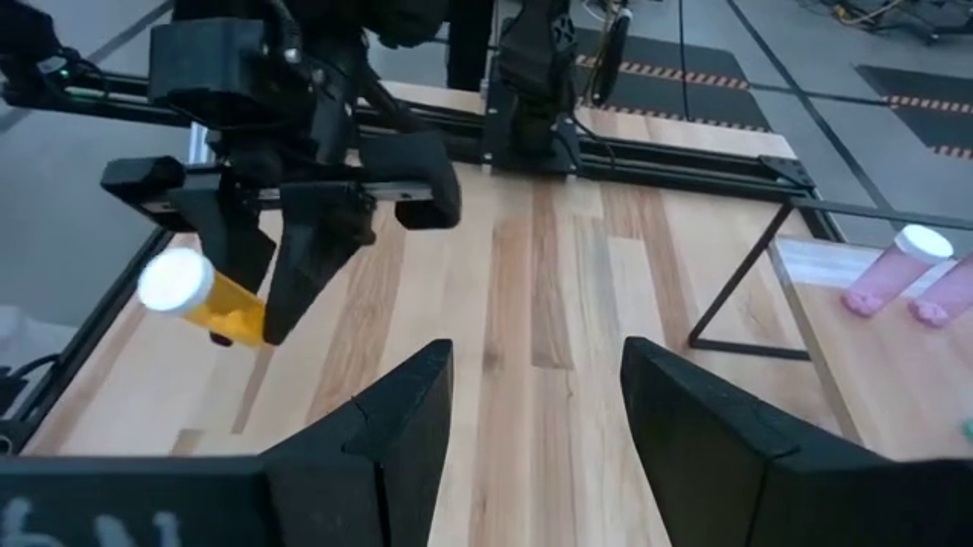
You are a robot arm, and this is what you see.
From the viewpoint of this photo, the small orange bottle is 0.184 metres away.
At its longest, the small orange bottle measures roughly 0.053 metres.
